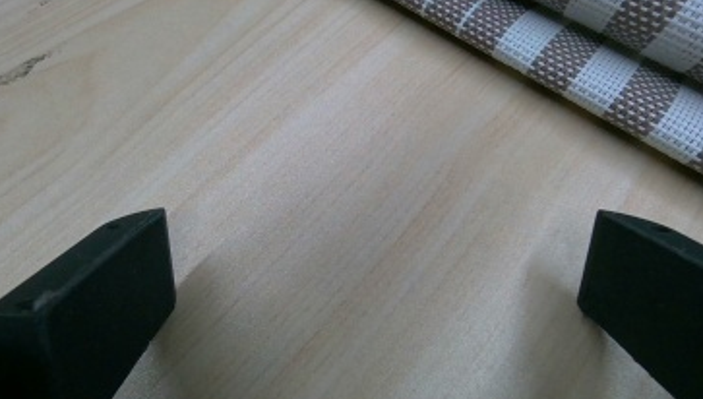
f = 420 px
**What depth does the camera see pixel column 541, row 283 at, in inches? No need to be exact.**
4 in

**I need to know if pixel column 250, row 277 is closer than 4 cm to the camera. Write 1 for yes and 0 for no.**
0

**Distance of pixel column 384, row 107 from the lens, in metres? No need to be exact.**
0.12 m

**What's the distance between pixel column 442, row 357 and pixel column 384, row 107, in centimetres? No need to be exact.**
7 cm

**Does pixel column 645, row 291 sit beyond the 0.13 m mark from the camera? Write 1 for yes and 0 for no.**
0

